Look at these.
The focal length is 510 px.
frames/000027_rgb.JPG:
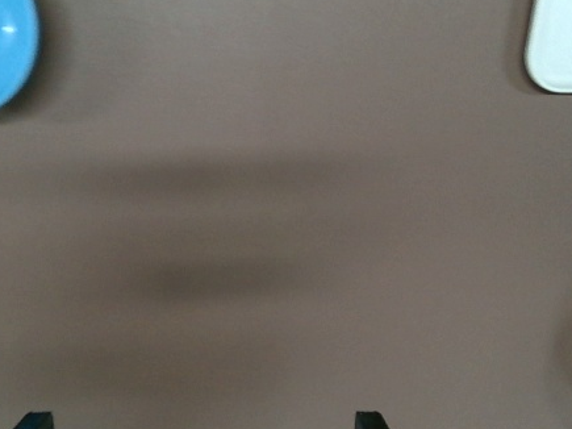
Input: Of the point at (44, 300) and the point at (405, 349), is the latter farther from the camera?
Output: yep
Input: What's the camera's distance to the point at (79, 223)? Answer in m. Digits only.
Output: 0.430
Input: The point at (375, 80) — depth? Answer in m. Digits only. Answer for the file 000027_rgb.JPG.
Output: 0.436
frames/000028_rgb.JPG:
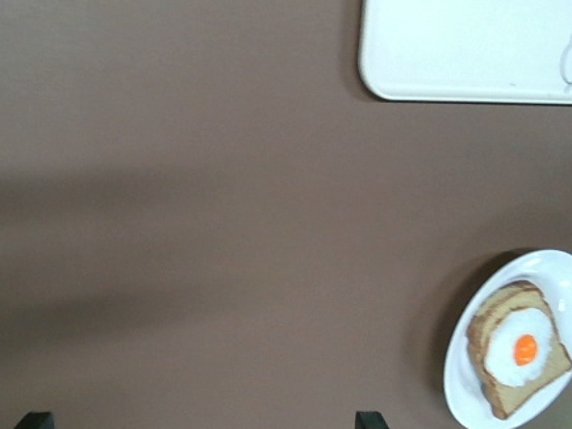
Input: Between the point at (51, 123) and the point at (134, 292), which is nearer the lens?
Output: point at (51, 123)
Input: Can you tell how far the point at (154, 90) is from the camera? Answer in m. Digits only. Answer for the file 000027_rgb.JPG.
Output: 0.410
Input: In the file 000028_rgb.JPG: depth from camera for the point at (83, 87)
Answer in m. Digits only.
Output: 0.338
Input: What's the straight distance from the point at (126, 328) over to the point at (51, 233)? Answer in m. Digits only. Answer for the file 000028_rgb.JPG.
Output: 0.098
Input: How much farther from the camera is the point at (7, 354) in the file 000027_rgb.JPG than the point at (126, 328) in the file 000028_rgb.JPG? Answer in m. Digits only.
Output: 0.061
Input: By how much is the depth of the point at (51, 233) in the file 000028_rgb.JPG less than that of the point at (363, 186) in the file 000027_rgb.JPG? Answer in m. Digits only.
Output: 0.111
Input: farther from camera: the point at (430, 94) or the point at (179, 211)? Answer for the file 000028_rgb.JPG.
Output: point at (430, 94)
